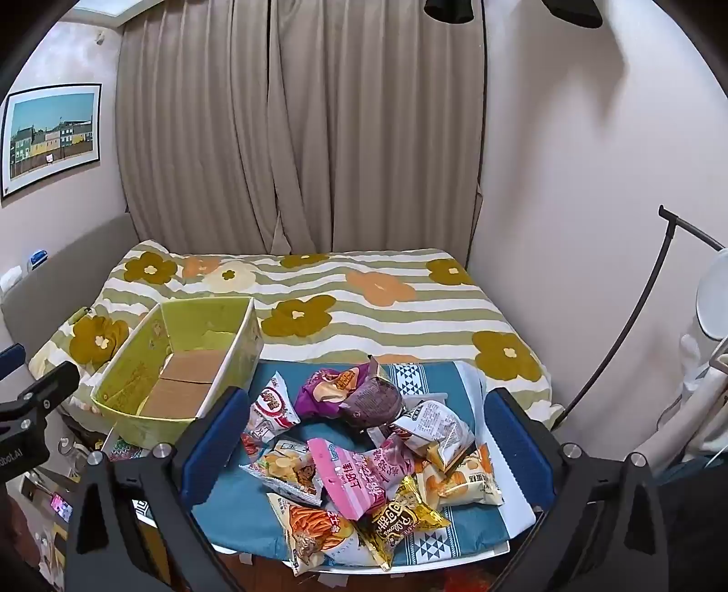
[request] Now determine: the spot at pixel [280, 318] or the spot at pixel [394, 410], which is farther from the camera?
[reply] the spot at pixel [280, 318]
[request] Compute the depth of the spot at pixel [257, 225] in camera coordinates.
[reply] 147.0 centimetres
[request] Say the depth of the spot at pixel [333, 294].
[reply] 105.9 centimetres
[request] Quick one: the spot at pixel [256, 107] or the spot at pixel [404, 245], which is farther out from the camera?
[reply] the spot at pixel [404, 245]
